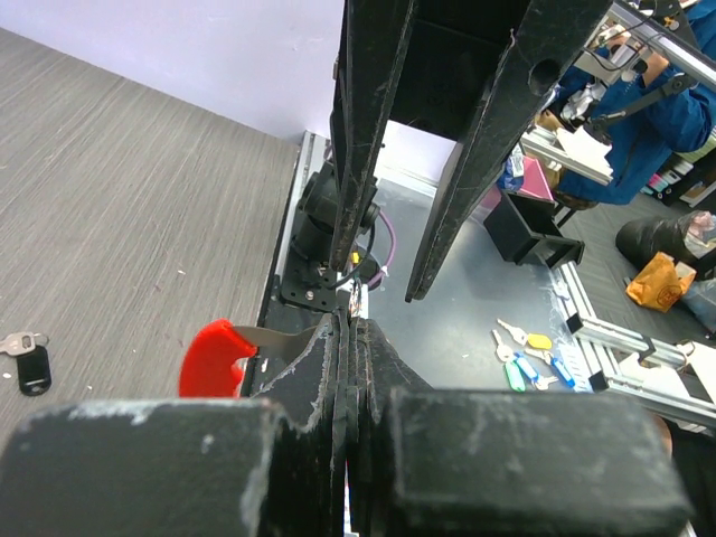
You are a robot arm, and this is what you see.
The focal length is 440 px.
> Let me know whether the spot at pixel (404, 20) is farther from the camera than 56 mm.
yes
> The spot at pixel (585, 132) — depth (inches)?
about 49.8 in
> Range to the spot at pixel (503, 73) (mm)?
about 126 mm
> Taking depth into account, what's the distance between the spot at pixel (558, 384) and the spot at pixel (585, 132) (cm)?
about 92.3 cm
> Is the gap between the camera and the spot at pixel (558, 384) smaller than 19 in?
no
